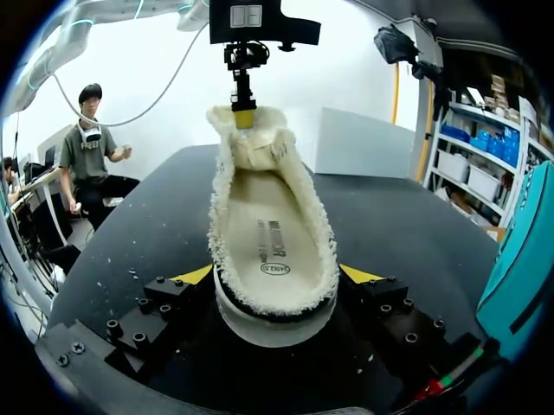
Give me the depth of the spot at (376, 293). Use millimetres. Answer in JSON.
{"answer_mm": 68}
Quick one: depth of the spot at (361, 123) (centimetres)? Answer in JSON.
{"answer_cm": 33.9}
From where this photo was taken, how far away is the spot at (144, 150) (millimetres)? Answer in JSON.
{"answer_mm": 1236}
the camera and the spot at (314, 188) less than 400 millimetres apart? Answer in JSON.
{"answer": true}
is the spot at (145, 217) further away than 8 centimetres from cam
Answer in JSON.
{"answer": true}
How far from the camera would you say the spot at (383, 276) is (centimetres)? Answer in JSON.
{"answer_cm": 13.4}
